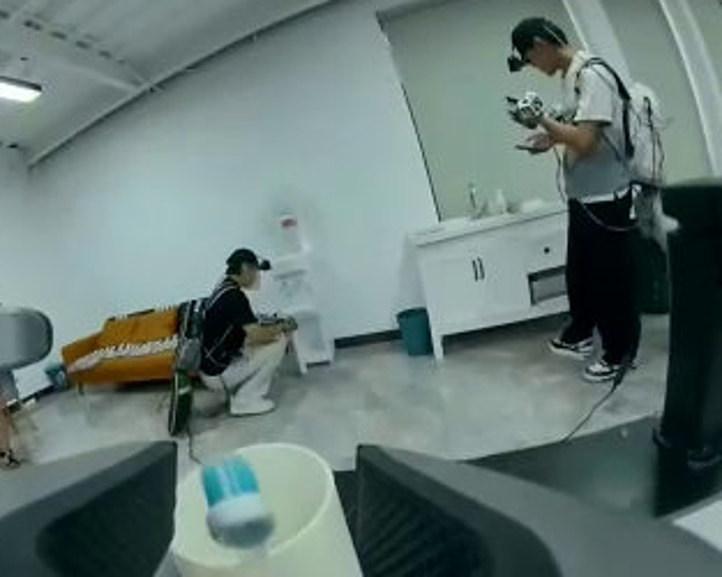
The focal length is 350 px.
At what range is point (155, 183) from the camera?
2747mm

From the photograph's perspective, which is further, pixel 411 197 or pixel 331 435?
pixel 411 197

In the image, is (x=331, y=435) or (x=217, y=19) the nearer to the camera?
(x=331, y=435)

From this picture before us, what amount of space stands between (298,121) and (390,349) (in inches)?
74.51

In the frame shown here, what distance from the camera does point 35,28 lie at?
4.370 ft

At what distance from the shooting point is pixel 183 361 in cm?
185.1

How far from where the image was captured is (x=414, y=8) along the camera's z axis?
2381mm

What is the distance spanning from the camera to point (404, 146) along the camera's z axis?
8.306ft

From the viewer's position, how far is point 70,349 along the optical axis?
2645 mm

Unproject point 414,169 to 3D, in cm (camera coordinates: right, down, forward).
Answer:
(41.1, -86.7, 255.9)

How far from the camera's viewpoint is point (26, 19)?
4.008 feet

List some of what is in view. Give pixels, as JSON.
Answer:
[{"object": "toothbrush", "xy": [238, 499]}]

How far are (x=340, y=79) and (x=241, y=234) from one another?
147.9 centimetres

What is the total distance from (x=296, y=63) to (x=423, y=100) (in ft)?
3.396

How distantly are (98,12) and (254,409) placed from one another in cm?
294.0

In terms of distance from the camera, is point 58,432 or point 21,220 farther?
point 21,220

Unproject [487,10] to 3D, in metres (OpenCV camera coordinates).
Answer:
(1.115, -2.126, 2.345)

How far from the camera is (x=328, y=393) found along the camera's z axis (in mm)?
2136
